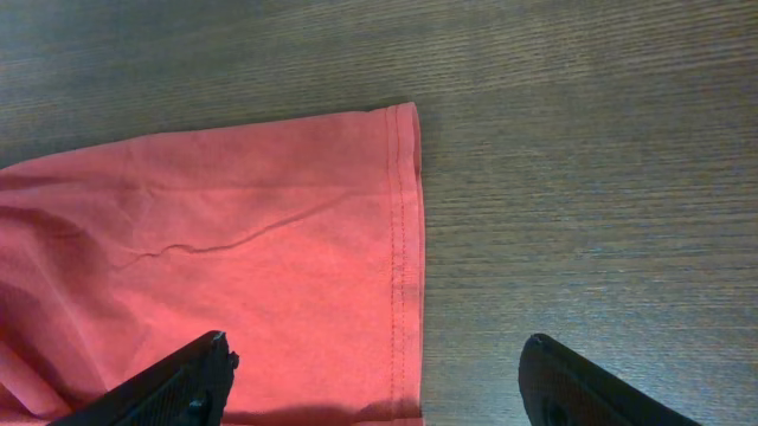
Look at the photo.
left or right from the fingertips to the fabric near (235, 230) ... left
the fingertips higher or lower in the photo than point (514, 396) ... higher
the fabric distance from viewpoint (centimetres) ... 22.1
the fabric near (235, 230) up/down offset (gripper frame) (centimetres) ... down 3.0
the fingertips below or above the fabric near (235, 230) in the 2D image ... below
